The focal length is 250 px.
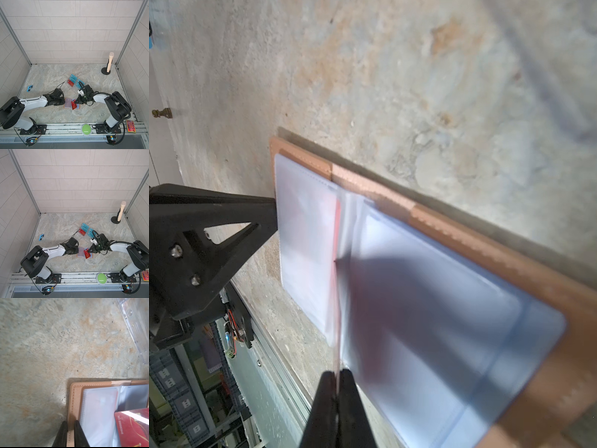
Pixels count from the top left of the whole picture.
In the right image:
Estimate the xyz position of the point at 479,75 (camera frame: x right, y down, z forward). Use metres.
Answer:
(0.025, -0.034, 0.070)

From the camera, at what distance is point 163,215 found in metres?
0.12

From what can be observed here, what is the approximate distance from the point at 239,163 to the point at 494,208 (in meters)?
0.21

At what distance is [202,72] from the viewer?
0.22 metres

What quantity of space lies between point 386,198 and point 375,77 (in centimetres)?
3.9

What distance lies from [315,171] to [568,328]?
0.11 m

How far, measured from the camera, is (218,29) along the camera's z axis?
0.17m

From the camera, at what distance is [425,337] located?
0.10 metres

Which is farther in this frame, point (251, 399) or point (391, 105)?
point (251, 399)

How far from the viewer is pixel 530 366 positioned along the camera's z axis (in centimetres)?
7.4

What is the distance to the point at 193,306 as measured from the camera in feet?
0.46

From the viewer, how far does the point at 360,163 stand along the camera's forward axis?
0.346ft

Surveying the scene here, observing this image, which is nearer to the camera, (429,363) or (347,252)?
(429,363)

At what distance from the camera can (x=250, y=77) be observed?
156 millimetres

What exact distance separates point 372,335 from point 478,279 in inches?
2.41

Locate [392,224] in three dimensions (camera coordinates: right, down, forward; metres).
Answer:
(0.006, 0.001, 0.097)

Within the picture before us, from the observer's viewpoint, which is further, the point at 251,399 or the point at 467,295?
the point at 251,399
